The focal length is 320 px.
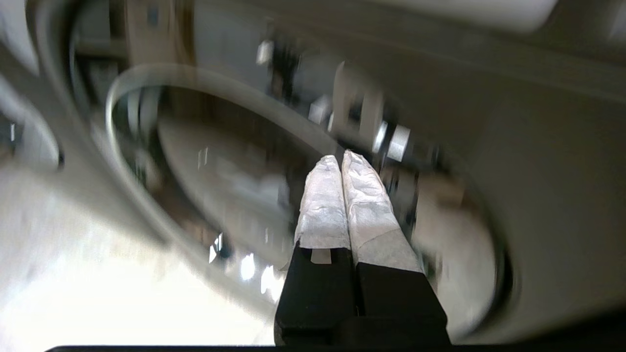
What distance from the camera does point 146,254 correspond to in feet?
3.19

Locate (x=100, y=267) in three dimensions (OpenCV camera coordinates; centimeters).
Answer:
(-65.1, 27.6, 94.5)

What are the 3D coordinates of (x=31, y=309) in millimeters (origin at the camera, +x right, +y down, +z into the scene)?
(-789, 370, 866)

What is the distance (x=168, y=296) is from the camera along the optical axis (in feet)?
2.96

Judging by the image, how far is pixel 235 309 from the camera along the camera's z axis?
88.4 centimetres

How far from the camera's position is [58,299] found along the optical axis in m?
0.88

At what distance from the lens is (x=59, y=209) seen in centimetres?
105.6

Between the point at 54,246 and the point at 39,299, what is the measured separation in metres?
0.17

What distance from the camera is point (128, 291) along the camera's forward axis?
0.91 m

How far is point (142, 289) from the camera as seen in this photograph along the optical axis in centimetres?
91.0

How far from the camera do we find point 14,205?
1059 mm

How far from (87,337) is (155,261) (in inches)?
9.60

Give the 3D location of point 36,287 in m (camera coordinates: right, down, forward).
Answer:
(-0.805, 0.322, 0.900)

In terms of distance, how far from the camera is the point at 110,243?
3.254ft

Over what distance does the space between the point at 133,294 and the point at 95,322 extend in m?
0.11
